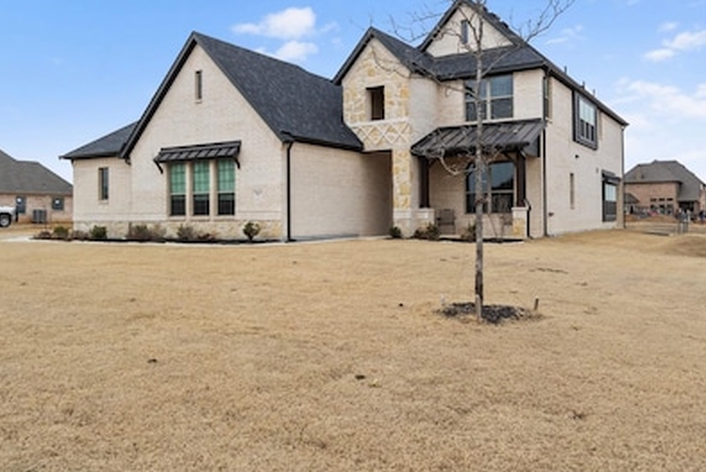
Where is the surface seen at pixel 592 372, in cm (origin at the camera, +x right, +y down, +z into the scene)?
(222, 125, 560)

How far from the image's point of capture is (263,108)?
2155cm

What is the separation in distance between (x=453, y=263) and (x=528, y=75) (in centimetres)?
1195

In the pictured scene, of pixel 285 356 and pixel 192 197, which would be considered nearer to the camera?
pixel 285 356

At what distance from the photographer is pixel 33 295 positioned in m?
10.0

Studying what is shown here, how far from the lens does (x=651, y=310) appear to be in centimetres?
872

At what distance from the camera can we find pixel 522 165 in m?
22.5

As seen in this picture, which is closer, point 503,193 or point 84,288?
point 84,288

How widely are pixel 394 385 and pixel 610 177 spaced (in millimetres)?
32643

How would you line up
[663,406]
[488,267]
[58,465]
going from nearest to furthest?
[58,465] < [663,406] < [488,267]

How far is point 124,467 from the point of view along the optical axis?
385cm

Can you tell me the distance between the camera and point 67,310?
872 cm

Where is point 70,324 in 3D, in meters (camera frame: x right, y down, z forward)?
(-3.64, 1.13, 7.78)

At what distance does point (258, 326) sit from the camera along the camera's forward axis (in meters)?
7.63

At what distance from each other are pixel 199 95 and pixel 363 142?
271 inches

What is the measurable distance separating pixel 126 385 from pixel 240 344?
1555mm

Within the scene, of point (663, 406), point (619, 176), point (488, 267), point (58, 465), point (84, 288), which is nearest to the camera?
point (58, 465)

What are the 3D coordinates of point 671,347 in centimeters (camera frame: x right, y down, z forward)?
(344, 120, 652)

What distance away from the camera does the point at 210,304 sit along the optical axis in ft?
30.0

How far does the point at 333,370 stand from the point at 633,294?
6690 millimetres

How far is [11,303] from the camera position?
9369 mm

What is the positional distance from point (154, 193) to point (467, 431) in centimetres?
2238

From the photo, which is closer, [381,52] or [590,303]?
[590,303]
